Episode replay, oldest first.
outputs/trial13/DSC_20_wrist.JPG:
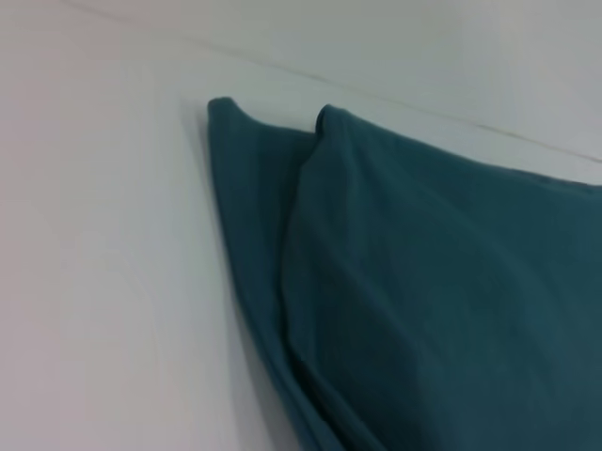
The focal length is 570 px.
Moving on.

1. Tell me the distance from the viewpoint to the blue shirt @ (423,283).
About 285mm.
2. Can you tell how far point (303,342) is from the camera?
237mm from the camera.
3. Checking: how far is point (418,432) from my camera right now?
230mm, roughly.
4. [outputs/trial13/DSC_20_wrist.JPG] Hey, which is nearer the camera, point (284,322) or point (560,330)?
That would be point (284,322).
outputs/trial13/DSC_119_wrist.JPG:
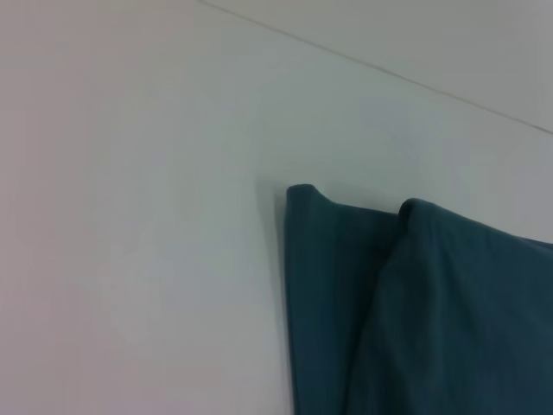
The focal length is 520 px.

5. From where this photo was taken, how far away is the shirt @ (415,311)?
Depth: 234mm.
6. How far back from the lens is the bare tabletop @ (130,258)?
Estimated at 208mm.
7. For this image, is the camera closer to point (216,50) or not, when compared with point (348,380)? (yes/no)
No
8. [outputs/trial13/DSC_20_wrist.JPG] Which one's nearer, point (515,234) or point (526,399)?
It looks like point (526,399) is nearer.
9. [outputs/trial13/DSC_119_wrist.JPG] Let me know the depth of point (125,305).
197mm or so.
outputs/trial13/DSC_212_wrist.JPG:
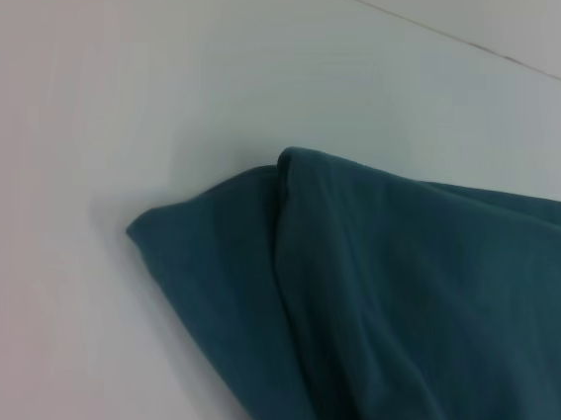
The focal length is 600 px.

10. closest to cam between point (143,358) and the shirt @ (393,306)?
It looks like point (143,358) is nearer.
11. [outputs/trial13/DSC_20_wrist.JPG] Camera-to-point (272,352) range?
Around 226mm.
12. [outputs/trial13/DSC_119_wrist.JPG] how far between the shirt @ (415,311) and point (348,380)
Around 43mm, point to point.
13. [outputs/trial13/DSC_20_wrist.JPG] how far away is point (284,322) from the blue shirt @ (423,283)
I get 83mm.
